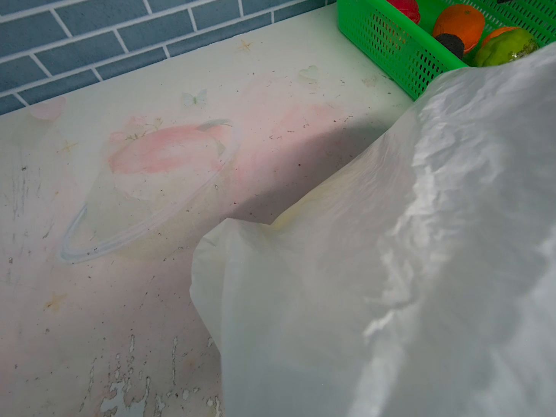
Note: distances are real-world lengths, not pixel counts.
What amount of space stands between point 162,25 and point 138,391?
1.682 ft

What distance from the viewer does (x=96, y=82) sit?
0.488 metres

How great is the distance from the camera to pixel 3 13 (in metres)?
0.382

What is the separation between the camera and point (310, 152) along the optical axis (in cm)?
37.0

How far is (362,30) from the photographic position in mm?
428

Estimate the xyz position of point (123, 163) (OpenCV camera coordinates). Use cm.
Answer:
(-21.6, -5.7, 38.3)

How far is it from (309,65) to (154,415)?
1.632ft

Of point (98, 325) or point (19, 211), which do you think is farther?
point (19, 211)

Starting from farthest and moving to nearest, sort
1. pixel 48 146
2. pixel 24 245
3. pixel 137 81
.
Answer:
pixel 137 81 → pixel 48 146 → pixel 24 245

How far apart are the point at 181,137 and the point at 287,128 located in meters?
0.158

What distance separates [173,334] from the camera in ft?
0.895

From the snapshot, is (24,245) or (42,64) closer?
(24,245)

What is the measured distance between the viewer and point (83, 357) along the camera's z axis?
0.887 ft

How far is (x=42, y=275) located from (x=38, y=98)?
1.003 ft

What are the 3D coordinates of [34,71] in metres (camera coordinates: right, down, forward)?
(-0.371, -0.195, 0.439)

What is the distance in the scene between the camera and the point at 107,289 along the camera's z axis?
30.1 centimetres

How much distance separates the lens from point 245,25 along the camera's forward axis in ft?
1.744

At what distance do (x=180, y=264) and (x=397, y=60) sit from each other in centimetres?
40.6

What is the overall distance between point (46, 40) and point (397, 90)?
53.5 cm

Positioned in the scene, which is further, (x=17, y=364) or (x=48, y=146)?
(x=48, y=146)

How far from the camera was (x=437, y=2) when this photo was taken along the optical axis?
0.480 meters

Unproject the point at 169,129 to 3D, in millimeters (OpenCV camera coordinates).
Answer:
(-161, -109, 408)

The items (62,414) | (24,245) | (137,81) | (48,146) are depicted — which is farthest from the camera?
(137,81)
